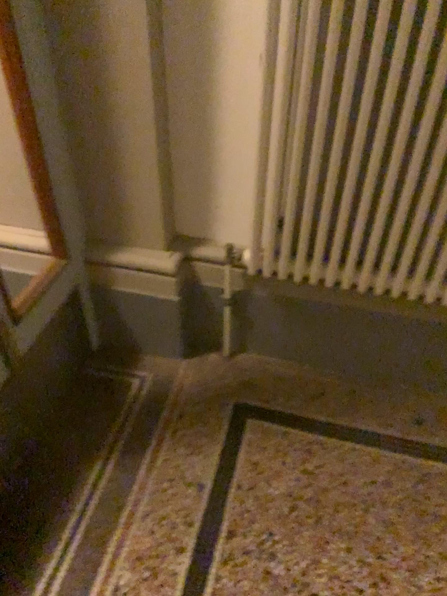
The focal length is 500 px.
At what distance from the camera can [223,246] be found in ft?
5.22

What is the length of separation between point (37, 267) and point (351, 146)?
107 cm

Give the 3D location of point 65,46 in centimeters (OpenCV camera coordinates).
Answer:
(-38, -60, 122)

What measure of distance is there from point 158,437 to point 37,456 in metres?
0.36

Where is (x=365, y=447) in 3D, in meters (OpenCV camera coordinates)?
(0.44, 0.48, 1.53)

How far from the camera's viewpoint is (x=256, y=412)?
1626 millimetres

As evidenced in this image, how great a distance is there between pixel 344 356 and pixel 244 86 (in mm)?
941

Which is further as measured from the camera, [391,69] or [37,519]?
[37,519]

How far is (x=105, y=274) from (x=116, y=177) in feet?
1.11

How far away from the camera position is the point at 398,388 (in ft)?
5.52

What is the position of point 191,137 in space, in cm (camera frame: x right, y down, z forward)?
(-9, -43, 140)

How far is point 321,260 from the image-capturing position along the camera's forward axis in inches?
57.5

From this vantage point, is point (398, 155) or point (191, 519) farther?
point (191, 519)

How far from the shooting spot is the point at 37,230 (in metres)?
1.61

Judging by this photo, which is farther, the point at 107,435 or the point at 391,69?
the point at 107,435

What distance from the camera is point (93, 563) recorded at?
1263 millimetres

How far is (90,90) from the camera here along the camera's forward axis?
1274mm

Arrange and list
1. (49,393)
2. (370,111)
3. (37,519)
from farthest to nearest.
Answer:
(49,393), (37,519), (370,111)

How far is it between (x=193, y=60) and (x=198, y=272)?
2.13ft

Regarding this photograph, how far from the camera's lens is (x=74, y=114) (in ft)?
4.35

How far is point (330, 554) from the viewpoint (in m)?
1.29

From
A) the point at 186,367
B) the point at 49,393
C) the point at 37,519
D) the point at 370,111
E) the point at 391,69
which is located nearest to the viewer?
the point at 391,69

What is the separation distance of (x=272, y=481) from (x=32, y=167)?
1.11m
